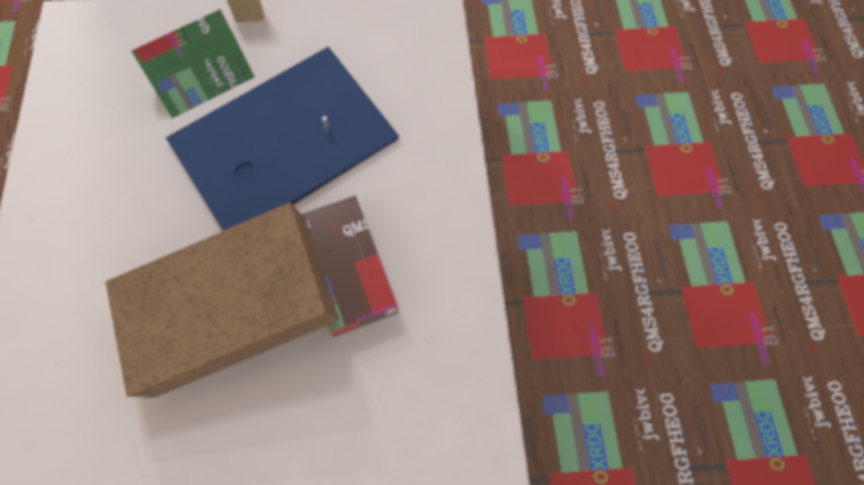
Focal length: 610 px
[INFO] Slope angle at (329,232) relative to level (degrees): 0 deg
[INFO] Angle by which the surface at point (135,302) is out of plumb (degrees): 80 deg
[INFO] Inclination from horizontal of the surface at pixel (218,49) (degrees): 54 deg
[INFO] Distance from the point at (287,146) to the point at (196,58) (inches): 6 inches
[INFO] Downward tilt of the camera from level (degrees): 71 deg
